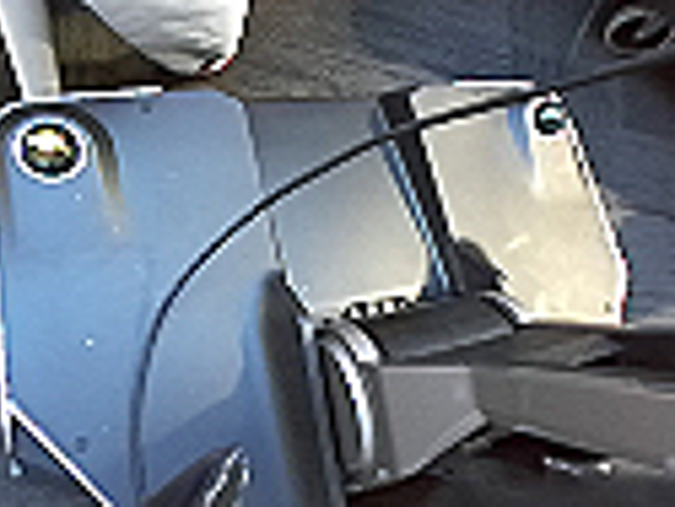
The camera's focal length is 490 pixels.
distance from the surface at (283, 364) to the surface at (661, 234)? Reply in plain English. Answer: The surface at (283, 364) and the surface at (661, 234) are 108.8 centimeters apart.
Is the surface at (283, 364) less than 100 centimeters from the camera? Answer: Yep.
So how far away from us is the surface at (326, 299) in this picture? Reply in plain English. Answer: The range from the camera to the surface at (326, 299) is 46.7 centimeters.
